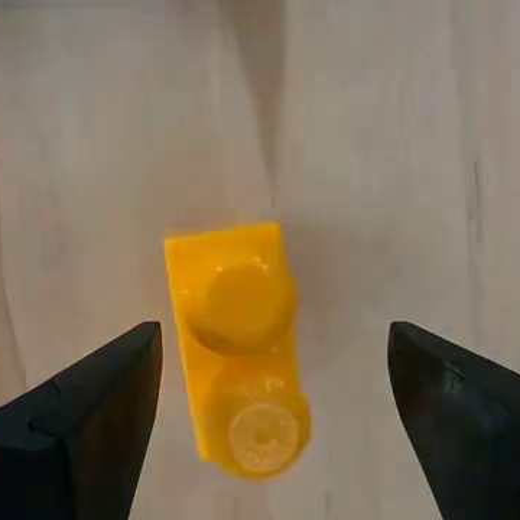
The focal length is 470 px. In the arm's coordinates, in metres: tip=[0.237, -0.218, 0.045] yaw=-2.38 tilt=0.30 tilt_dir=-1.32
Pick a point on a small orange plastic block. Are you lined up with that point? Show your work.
Small orange plastic block: pixel (231, 283)
Spot straight below the gripper: (274, 339)
Gap right in the image: about -0.011 m
Gap up in the image: about 0.015 m
Image right, in the arm's axes = (cos(yaw), sin(yaw)) = (cos(-2.38), sin(-2.38)) = (-0.724, -0.690)
Image up, in the arm's axes = (-sin(yaw), cos(yaw)) = (0.690, -0.724)
Move = gap right * image right + gap up * image up = -0.011 * (-0.724, -0.690) + 0.015 * (0.690, -0.724) = (0.018, -0.003) m
Target = tip + move = (0.237, -0.218) + (0.018, -0.003) = (0.255, -0.221) m
Length of the move = sqrt(0.018^2 + (-0.003)^2) = 0.018 m
Lined up (within 0.02 m)? 0.018 < 0.02, so yes
